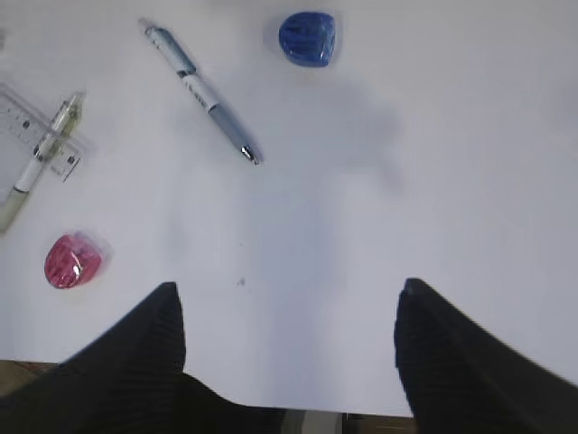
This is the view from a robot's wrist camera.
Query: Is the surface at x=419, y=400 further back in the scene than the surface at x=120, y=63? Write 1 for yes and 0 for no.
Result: 0
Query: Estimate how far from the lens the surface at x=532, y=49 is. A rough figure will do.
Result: About 0.32 meters from the camera.
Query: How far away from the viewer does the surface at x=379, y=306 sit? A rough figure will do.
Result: 0.33 meters from the camera.
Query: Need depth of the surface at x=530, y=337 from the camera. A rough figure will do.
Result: It's roughly 0.32 meters from the lens.
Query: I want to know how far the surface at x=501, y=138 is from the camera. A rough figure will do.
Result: 0.32 meters.
